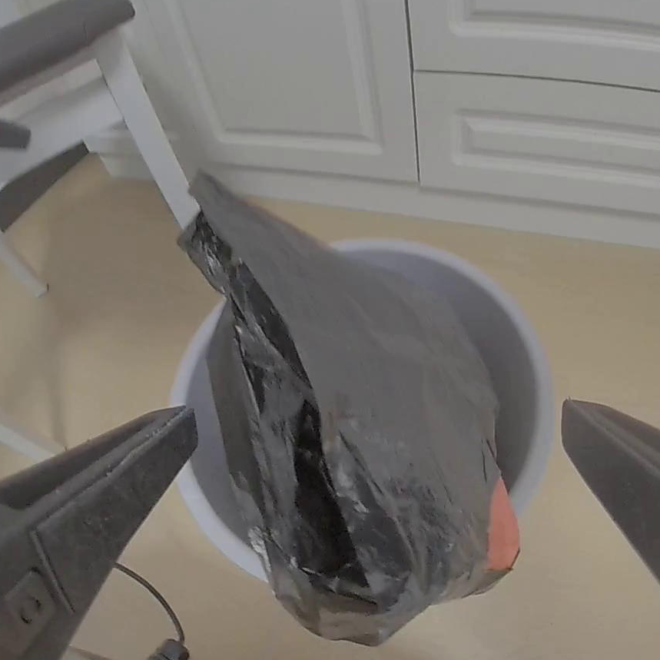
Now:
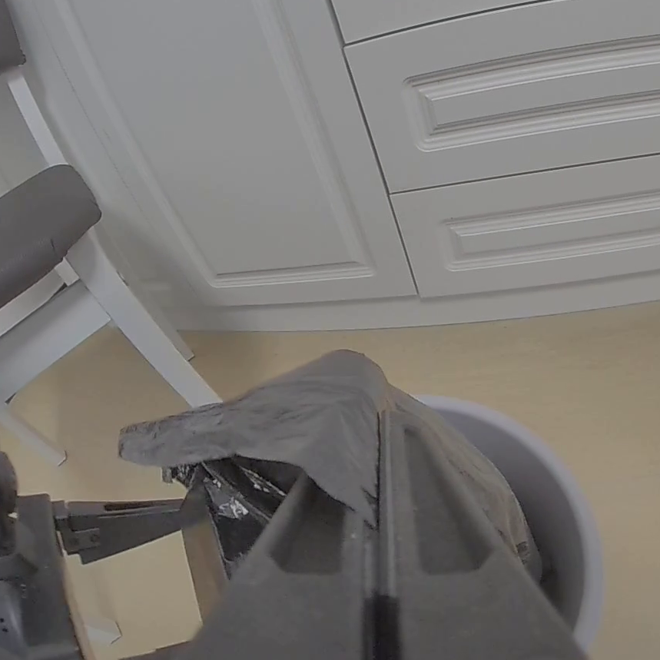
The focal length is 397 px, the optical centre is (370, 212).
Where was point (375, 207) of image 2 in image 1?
[396, 83]
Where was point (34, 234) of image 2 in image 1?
[68, 18]
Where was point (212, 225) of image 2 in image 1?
[232, 76]
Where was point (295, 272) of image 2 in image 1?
[304, 137]
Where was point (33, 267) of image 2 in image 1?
[63, 43]
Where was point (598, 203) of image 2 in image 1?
[613, 129]
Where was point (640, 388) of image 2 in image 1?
[609, 320]
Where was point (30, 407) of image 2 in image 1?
[22, 240]
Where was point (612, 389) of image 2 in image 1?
[583, 314]
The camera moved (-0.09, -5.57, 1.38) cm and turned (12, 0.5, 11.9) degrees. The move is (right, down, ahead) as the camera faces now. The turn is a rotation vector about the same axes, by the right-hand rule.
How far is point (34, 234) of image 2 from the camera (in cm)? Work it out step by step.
Same point in image 1: (68, 18)
Lens distortion: too large to triangulate
Estimated depth: about 22.0 cm
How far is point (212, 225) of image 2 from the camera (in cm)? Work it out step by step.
Same point in image 1: (232, 76)
Lens distortion: too large to triangulate
Estimated depth: about 57.3 cm
